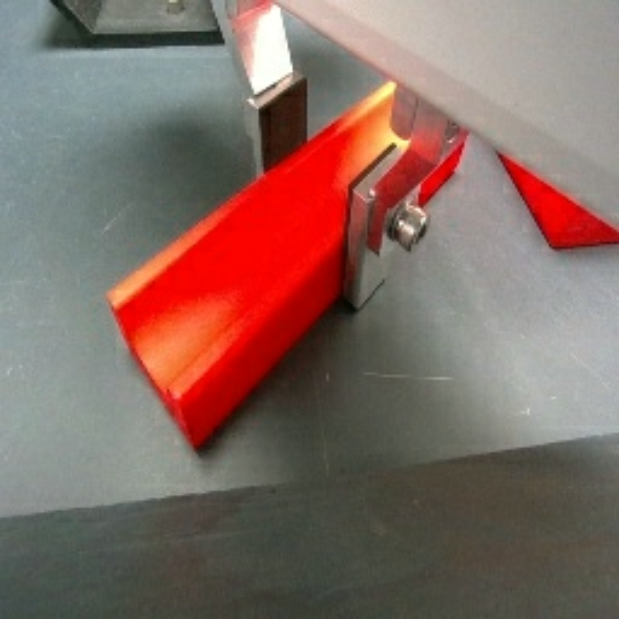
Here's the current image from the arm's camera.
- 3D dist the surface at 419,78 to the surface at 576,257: 125 mm
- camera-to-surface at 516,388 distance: 126 mm
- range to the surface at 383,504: 87 mm
